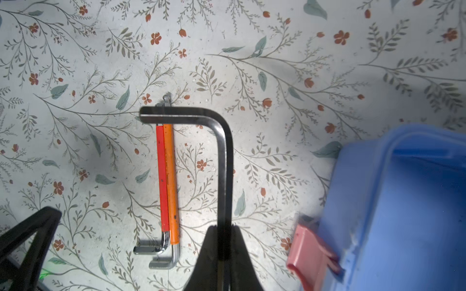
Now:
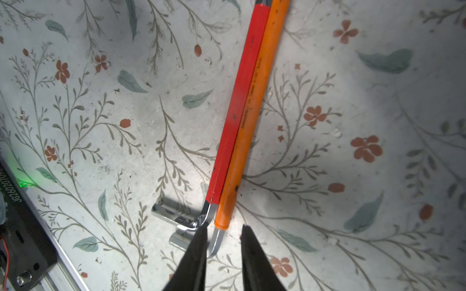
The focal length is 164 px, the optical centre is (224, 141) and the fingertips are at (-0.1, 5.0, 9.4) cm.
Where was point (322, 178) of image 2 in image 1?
[216, 193]
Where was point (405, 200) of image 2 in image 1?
[253, 189]
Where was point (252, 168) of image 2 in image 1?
[182, 202]
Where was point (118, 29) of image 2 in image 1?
[90, 153]
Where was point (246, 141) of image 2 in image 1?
[173, 190]
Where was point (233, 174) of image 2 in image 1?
[171, 210]
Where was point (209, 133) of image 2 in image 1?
[154, 192]
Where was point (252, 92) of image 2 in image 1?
[167, 165]
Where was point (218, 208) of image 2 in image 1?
[170, 233]
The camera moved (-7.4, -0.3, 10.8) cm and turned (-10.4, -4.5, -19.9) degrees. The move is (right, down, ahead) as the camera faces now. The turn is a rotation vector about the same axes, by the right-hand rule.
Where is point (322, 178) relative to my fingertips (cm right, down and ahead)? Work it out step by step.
In image 1: (216, 193)
Lens distortion: small
With the camera's turn undone = (216, 193) rotated by (10.4, 4.5, 19.9) degrees = (217, 159)
Shift in x = 217 - 322 = -105 px
Pixels from centre = 217 - 224 = -7 px
Depth = (focal length * move right - pixels from centre * move ahead) / shift = (164 * (-7.4) - (-7) * 10.8) / (-105) = (-1213.6 - (-75.6)) / (-105) = -1138 / (-105) = 10.8 cm
Right of the camera ~ 6.5 cm
Down from the camera ~ 2.2 cm
From the fingertips = (right, down, depth) - fingertips = (6.5, 2.2, 10.8) - (-0.1, 5.0, 9.4) = (6.6, -2.8, 1.4) cm
Between the fingers? no
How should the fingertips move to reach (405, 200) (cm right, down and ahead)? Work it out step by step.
In image 1: (253, 189)
Lens distortion: small
With the camera's turn undone = (253, 189) rotated by (10.4, 4.5, 19.9) degrees = (252, 168)
Shift in x = 252 - 405 = -153 px
Pixels from centre = 252 - 224 = 28 px
Depth = (focal length * move right - pixels from centre * move ahead) / shift = (164 * (-7.4) - 28 * 10.8) / (-153) = (-1213.6 - 302.4) / (-153) = -1516 / (-153) = 9.9 cm
Right of the camera ~ 10.9 cm
Down from the camera ~ 3.3 cm
From the fingertips = (right, down, depth) - fingertips = (10.9, 3.3, 9.9) - (-0.1, 5.0, 9.4) = (11.0, -1.7, 0.5) cm
Between the fingers? no
